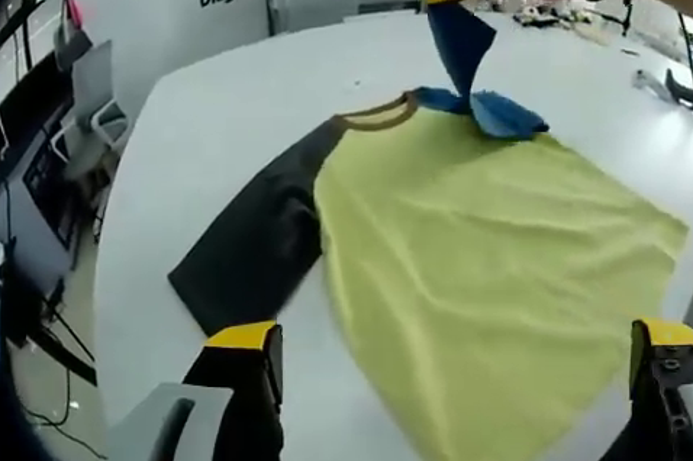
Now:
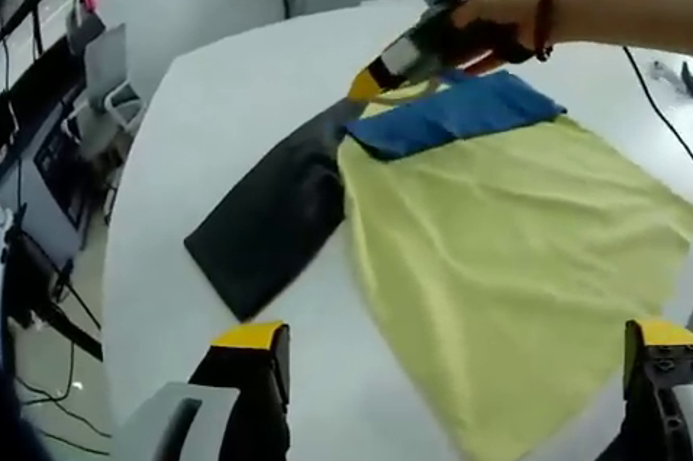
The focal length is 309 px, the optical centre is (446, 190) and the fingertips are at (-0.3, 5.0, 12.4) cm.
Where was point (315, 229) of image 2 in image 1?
[292, 265]
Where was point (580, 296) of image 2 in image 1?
[561, 324]
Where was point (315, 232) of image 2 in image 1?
[292, 268]
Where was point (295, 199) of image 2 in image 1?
[273, 233]
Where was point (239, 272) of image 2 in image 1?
[221, 306]
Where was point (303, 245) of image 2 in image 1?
[281, 282]
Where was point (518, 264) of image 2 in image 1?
[496, 294]
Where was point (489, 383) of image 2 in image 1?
[466, 415]
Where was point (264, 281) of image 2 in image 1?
[245, 317]
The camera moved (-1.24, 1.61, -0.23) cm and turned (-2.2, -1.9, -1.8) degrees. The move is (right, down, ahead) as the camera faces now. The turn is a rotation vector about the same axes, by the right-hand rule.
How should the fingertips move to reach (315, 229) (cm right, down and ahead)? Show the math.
In image 1: (292, 265)
Lens distortion: too large to triangulate
Depth by eye: about 22.7 cm
Right of the camera: about -10.4 cm
Down from the camera: about 3.1 cm
From the fingertips = (right, down, depth) - fingertips = (-10.4, 3.1, 22.7) - (-0.3, 5.0, 12.4) = (-10.1, -1.9, 10.3) cm
Between the fingers? no
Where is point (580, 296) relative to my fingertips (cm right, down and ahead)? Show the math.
In image 1: (561, 324)
Lens distortion: too large to triangulate
Depth by eye: about 21.6 cm
Right of the camera: about 10.5 cm
Down from the camera: about 8.3 cm
From the fingertips = (right, down, depth) - fingertips = (10.5, 8.3, 21.6) - (-0.3, 5.0, 12.4) = (10.8, 3.3, 9.2) cm
Between the fingers? no
